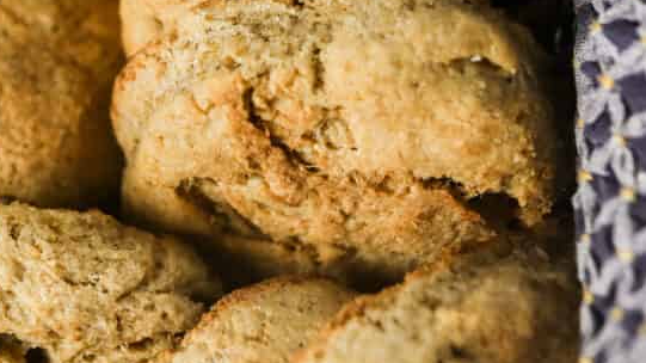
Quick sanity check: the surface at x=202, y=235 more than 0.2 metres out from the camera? yes
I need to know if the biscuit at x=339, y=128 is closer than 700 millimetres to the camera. yes
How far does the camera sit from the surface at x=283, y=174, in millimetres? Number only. 292
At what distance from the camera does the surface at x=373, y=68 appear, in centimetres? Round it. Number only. 28
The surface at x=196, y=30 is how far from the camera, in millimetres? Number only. 294
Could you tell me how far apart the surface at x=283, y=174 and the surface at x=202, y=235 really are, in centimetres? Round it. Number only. 3
